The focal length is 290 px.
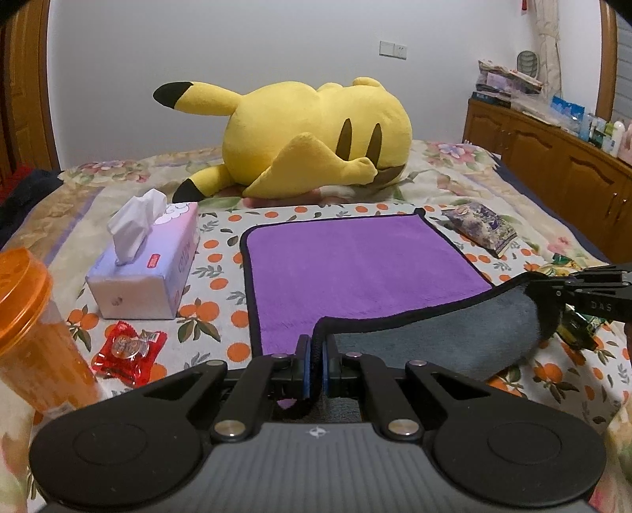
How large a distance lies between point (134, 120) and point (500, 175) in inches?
67.89

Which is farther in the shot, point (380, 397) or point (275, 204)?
point (275, 204)

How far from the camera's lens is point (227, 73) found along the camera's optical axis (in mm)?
1196

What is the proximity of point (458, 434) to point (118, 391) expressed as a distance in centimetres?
25.2

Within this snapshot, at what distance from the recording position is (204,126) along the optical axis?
1347mm

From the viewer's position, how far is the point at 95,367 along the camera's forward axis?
0.20m

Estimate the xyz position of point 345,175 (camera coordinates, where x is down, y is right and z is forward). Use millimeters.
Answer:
(-171, 45, 492)

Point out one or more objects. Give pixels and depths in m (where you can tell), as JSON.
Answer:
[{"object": "orange cup", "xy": [28, 336]}, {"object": "red candy wrapper", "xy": [130, 351], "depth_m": 0.210}, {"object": "yellow plush toy", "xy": [312, 138], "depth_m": 0.418}, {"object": "purple towel", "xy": [356, 272], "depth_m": 0.337}, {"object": "tissue box", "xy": [146, 268], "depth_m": 0.235}]

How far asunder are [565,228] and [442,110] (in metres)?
1.36

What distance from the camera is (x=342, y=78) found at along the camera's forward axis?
4.423 feet

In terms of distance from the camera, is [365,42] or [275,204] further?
[365,42]

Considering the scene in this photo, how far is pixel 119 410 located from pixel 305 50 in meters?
1.67

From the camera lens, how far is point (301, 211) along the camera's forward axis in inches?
18.23

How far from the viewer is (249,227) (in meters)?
0.42

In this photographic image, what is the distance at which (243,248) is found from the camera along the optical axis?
364 mm

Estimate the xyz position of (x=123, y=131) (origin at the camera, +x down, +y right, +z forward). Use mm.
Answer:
(-778, -1073, 1208)

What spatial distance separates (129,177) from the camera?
23.63 inches

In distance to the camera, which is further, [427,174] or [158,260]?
[427,174]
